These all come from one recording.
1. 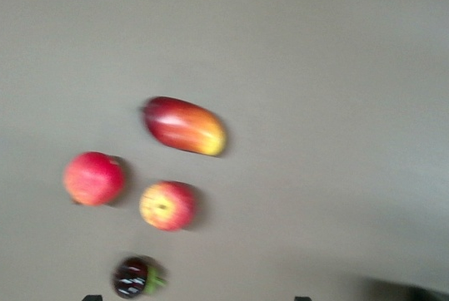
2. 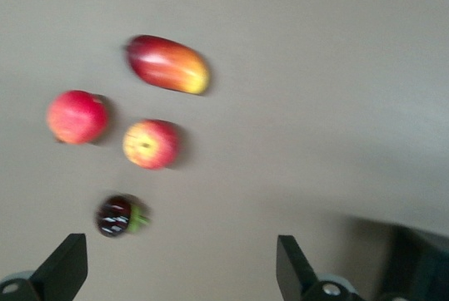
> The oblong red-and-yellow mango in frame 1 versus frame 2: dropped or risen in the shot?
dropped
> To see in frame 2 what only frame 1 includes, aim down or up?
up
